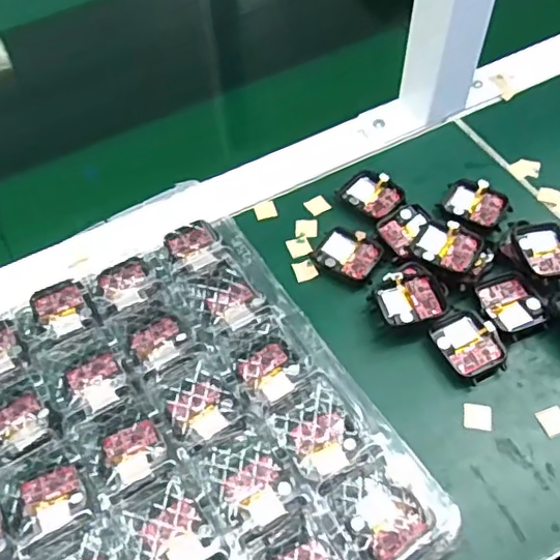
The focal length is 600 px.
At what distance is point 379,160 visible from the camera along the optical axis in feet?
1.533

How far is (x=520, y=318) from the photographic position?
1.294 feet

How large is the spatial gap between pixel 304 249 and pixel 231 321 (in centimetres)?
8.6

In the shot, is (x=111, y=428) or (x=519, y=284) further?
(x=519, y=284)

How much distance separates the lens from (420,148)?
480 mm

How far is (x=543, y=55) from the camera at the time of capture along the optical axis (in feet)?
1.797

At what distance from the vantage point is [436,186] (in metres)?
0.458

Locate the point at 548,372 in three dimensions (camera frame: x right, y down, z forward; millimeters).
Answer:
(166, 58, 376)

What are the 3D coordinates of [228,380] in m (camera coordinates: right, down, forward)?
(-0.032, 0.061, 0.359)

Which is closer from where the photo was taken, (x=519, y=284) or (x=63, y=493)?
(x=63, y=493)

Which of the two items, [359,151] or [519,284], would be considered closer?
[519,284]

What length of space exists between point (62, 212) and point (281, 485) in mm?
973

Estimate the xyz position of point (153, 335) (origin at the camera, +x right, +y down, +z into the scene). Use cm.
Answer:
(-8.1, 3.6, 38.1)

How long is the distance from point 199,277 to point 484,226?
8.09 inches

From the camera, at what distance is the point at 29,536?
31.4cm

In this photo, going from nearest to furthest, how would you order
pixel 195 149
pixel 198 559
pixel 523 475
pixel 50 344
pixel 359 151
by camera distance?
pixel 198 559 → pixel 523 475 → pixel 50 344 → pixel 359 151 → pixel 195 149

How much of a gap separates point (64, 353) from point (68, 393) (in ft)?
0.093

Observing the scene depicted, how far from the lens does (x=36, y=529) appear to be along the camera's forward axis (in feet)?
1.038

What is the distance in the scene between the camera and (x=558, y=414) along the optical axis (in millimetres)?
360

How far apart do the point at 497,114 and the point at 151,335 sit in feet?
1.111

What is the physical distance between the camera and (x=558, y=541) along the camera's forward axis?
320 mm

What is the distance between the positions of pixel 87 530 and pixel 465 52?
0.413m

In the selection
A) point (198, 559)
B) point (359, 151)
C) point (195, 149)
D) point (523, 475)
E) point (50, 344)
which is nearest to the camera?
point (198, 559)
